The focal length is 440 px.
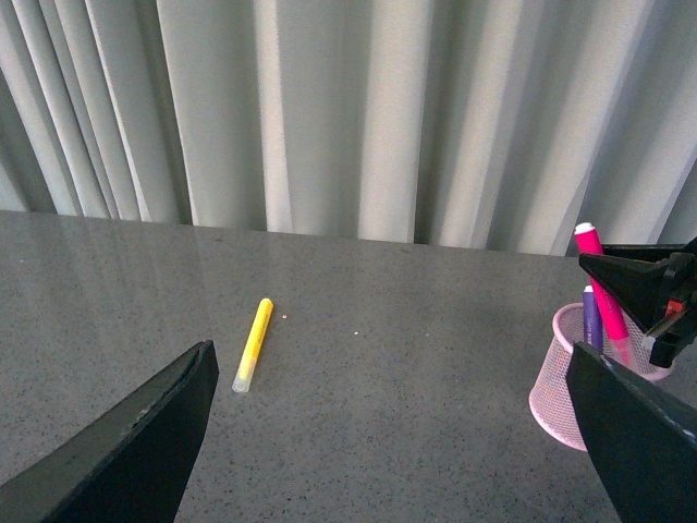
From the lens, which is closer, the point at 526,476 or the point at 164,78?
the point at 526,476

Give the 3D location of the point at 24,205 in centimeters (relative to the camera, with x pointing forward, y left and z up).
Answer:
(72.1, 54.3, 10.5)

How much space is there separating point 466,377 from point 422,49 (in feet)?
1.247

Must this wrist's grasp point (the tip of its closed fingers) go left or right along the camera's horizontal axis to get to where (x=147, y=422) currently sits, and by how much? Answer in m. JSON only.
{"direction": "left", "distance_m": 0.042}

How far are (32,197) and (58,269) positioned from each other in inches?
9.50

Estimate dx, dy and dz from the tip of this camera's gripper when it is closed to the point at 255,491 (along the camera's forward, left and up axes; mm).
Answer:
(224, 79, -147)

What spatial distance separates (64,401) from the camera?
390 millimetres

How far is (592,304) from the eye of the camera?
1.176 feet

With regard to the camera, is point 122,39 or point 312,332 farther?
point 122,39

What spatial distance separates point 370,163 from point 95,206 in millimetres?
448

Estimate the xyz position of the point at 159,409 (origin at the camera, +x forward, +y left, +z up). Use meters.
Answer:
(0.075, 0.033, -0.024)

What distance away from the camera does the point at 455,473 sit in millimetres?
345

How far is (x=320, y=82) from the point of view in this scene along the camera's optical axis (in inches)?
22.22

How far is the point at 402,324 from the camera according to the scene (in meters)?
0.504

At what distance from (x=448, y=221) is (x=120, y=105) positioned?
48.5 cm

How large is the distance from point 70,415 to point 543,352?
18.41 inches

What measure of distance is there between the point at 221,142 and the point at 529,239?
48.4 centimetres

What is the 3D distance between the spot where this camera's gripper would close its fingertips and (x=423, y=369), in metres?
0.357

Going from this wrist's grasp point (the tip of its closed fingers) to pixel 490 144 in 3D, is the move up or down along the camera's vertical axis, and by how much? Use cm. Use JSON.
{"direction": "up", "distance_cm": 18.5}

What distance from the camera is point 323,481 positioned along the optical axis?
335 mm

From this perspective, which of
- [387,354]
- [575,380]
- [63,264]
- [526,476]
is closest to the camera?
[575,380]

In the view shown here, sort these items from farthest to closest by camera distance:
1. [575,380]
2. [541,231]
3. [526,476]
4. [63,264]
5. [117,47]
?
1. [541,231]
2. [63,264]
3. [117,47]
4. [526,476]
5. [575,380]

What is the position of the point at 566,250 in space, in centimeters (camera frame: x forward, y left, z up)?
(66.4, -33.5, 2.8)

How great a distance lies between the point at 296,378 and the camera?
42.5cm

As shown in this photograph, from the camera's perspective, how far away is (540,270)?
2.053ft

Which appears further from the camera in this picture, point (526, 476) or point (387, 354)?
point (387, 354)

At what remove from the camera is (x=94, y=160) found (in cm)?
64.4
